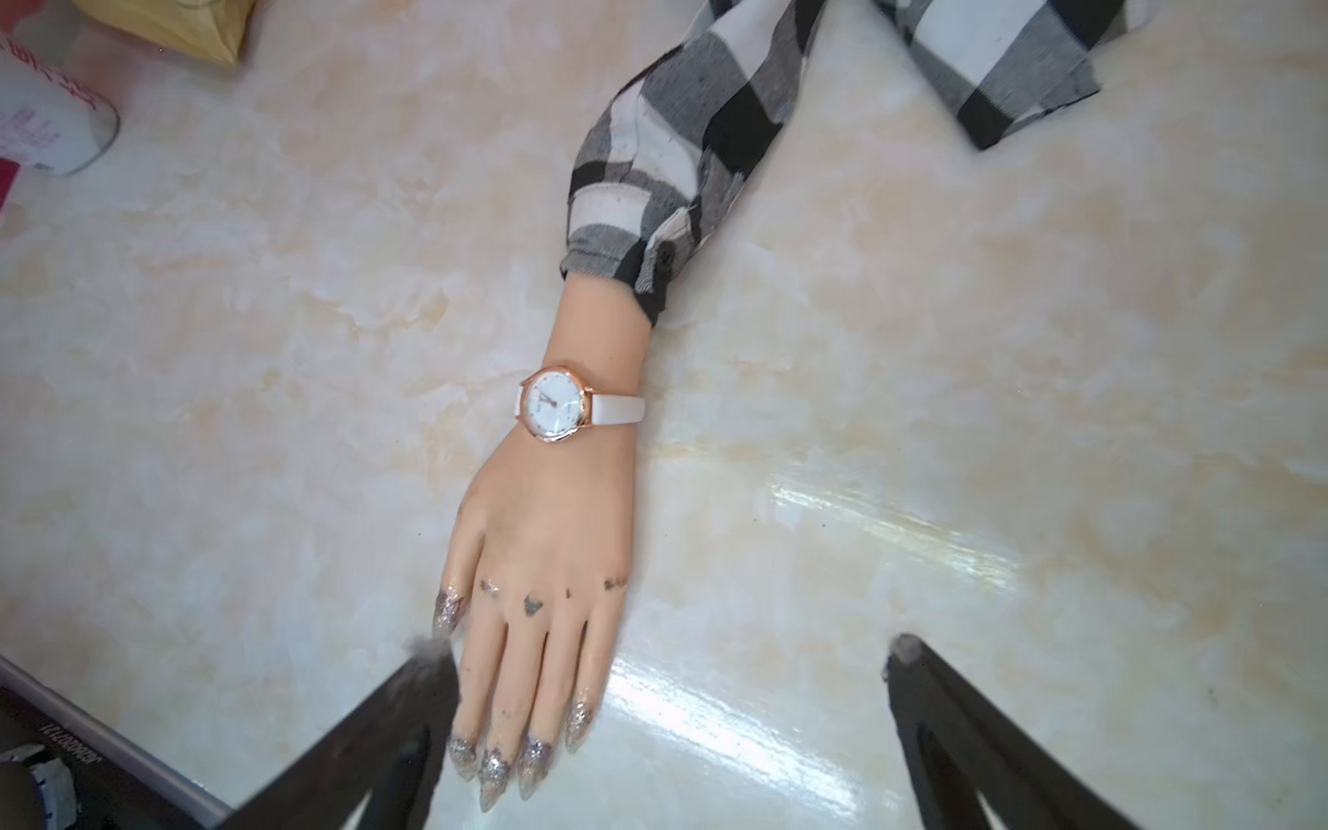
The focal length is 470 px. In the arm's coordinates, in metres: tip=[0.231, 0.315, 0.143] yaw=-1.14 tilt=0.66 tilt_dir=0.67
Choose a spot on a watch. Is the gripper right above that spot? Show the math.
Watch: pixel (560, 404)
Where the gripper would land: (714, 573)
Error right in the image ≈ -0.060 m
Error up in the image ≈ 0.068 m
Image right, in the arm's axes = (cos(yaw), sin(yaw)) = (cos(-1.14), sin(-1.14)) = (0.418, -0.909)
Image up, in the arm's axes = (-sin(yaw), cos(yaw)) = (0.909, 0.418)
Move = error right · image right + error up · image up = -0.060 · (0.418, -0.909) + 0.068 · (0.909, 0.418) = (0.037, 0.083) m
Target = tip + move = (0.231, 0.315) + (0.037, 0.083) = (0.268, 0.398) m
Length of the move = √(0.037² + 0.083²) = 0.091 m
Lined up (within 0.02 m)? 0.091 ≥ 0.02, so no
